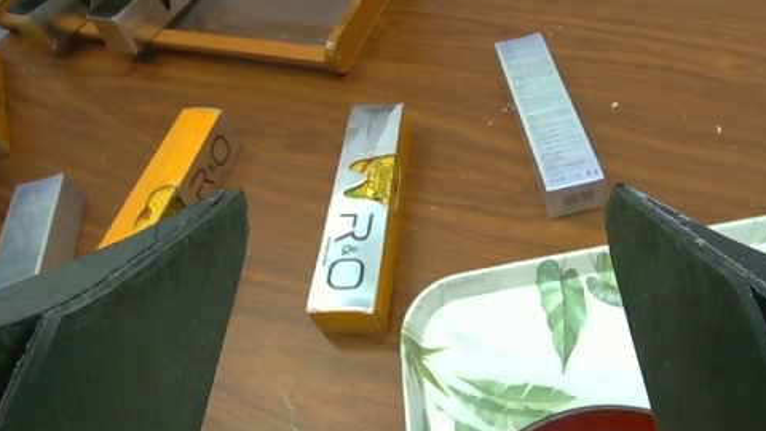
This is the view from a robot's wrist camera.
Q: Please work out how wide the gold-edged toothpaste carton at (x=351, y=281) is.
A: ~5.2 cm
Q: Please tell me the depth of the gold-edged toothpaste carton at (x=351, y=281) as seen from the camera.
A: ~42.8 cm
